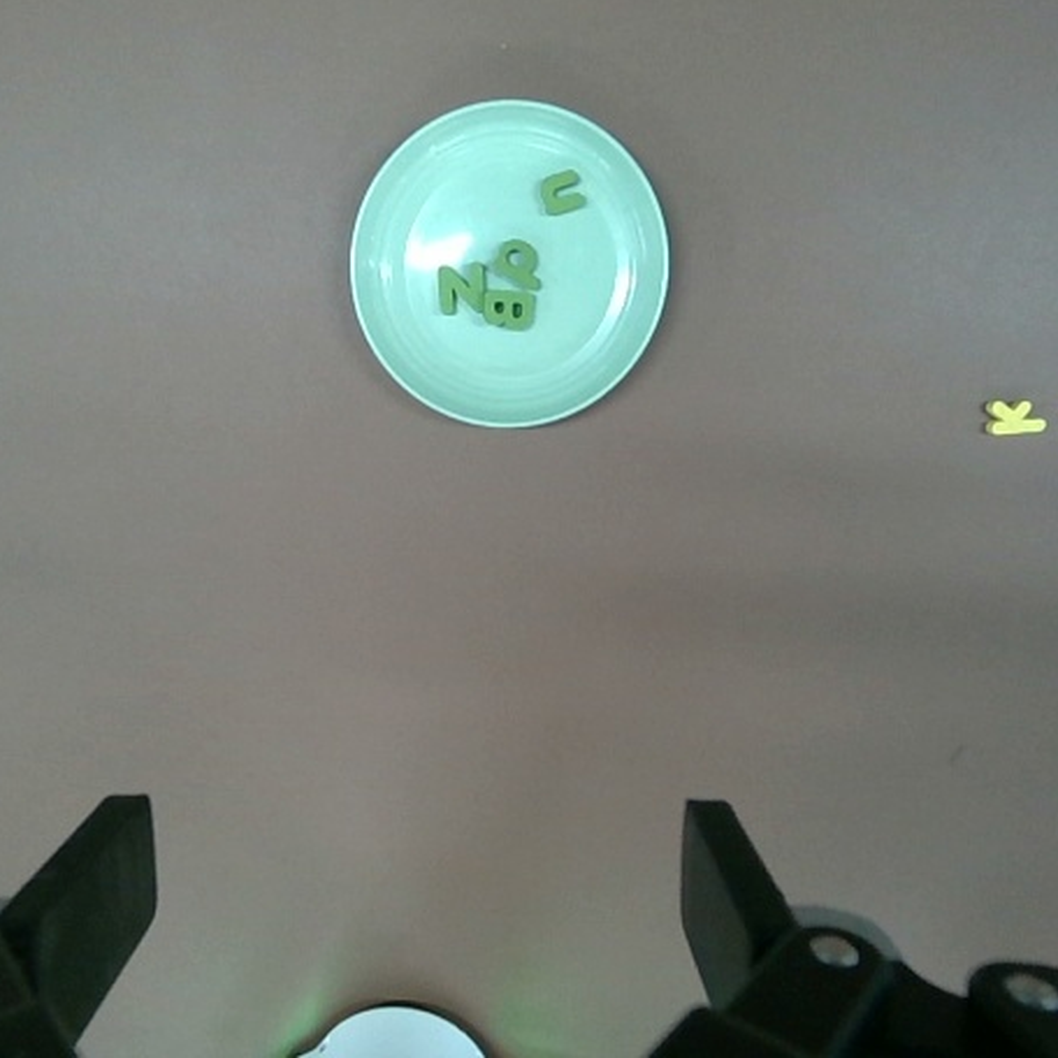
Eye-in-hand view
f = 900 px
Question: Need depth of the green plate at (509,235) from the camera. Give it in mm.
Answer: 578 millimetres

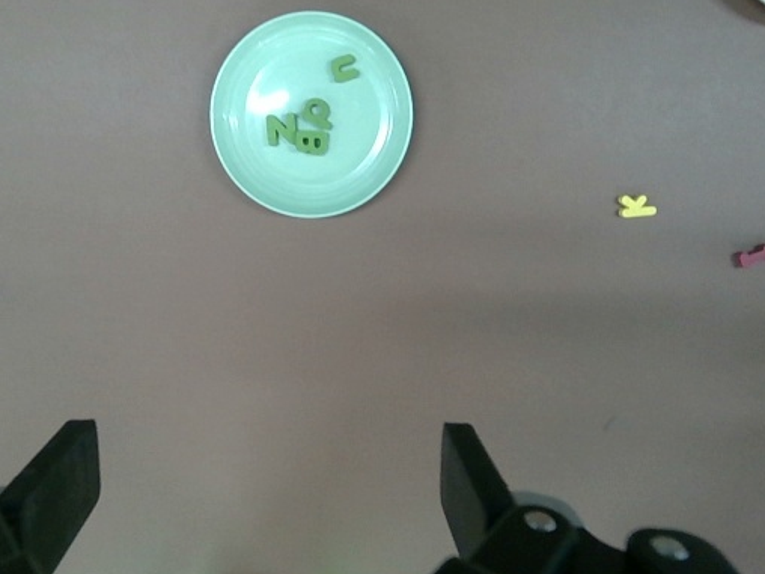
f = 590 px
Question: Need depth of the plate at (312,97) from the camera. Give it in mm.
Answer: 590 millimetres

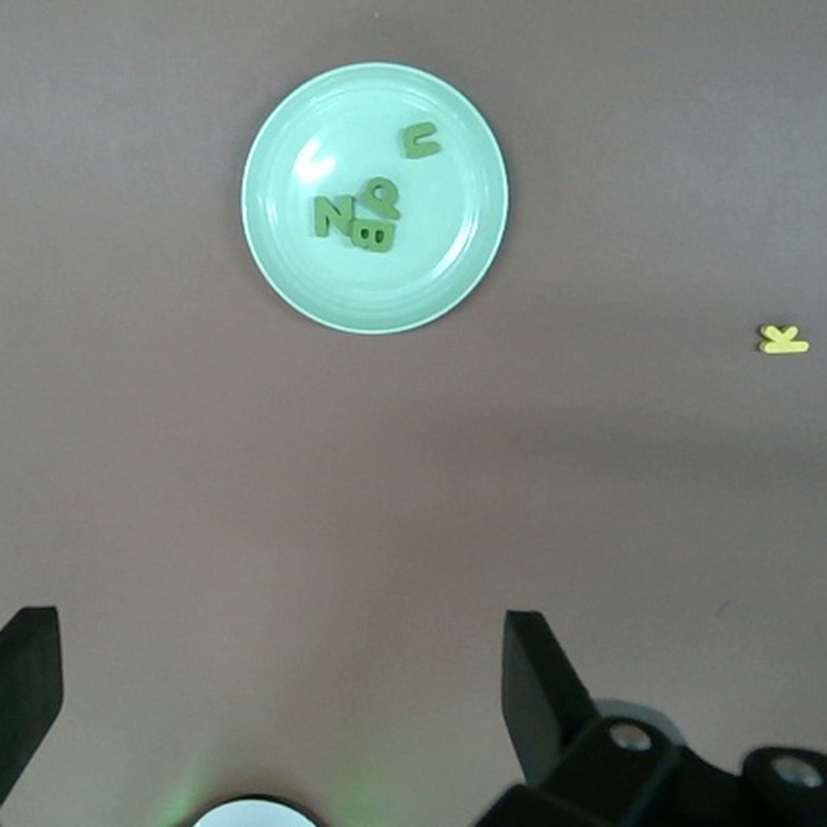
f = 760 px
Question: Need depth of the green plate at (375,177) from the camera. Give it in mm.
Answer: 579 millimetres

